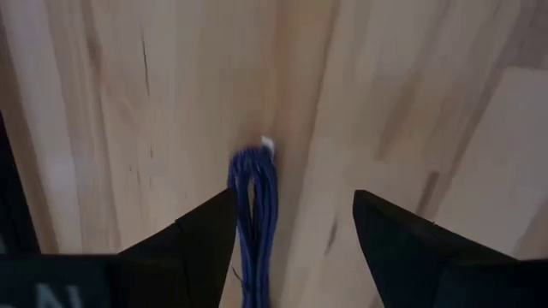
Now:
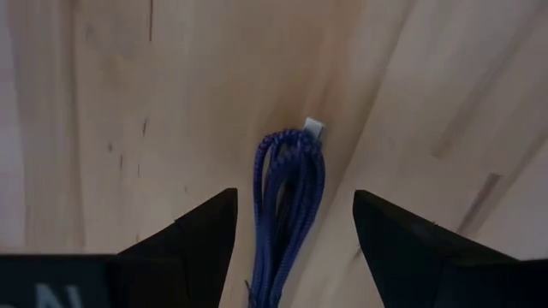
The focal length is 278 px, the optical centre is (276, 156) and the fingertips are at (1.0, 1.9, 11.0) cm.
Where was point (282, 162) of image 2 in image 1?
[246, 175]
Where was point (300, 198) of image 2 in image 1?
[262, 203]
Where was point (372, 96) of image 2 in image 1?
[313, 110]
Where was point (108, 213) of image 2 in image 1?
[134, 218]
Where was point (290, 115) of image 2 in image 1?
[252, 133]
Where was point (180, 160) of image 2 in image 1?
[178, 173]
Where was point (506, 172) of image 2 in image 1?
[443, 169]
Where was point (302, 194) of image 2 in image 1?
[263, 200]
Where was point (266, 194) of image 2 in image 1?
[239, 200]
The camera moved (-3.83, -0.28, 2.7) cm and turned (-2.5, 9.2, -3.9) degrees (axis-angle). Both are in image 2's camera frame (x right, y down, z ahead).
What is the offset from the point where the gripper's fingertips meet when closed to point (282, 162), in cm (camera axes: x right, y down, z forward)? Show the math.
In image 1: (246, 175)
Lens distortion: small
Without the rotation = (246, 175) rotated by (2.5, -9.2, 3.9) degrees = (199, 160)
Parallax in x = 199 - 282 = -83 px
Pixels from centre = 199 - 276 = -77 px
Depth = (focal length × move right - pixels from centre × move ahead) / parallax = (278 × (-3.83) - (-77) × 2.7) / (-83) = (-1064.74 - (-207.9)) / (-83) = -856.84 / (-83) = 10.3 cm
Right of the camera = (x - centre x) × depth / focal length = (282 - 276) × 10.3 / 278 = 0.2 cm
Down from the camera = (y - centre y) × depth / focal length = (162 - 156) × 10.3 / 278 = 0.2 cm
Offset = (right, down, depth) - fingertips = (0.2, 0.2, 10.3) - (1.0, 1.9, 11.0) = (-0.8, -1.7, -0.7) cm
Between the fingers? no
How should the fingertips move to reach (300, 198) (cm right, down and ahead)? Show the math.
In image 1: (262, 203)
Lens distortion: small
Without the rotation = (262, 203) rotated by (2.5, -9.2, 3.9) degrees = (214, 189)
Parallax in x = 214 - 300 = -86 px
Pixels from centre = 214 - 276 = -62 px
Depth = (focal length × move right - pixels from centre × move ahead) / parallax = (278 × (-3.83) - (-62) × 2.7) / (-86) = (-1064.74 - (-167.4)) / (-86) = -897.34 / (-86) = 10.4 cm
Right of the camera = (x - centre x) × depth / focal length = (300 - 276) × 10.4 / 278 = 0.9 cm
Down from the camera = (y - centre y) × depth / focal length = (198 - 156) × 10.4 / 278 = 1.6 cm
Offset = (right, down, depth) - fingertips = (0.9, 1.6, 10.4) - (1.0, 1.9, 11.0) = (-0.1, -0.3, -0.6) cm
Between the fingers? yes
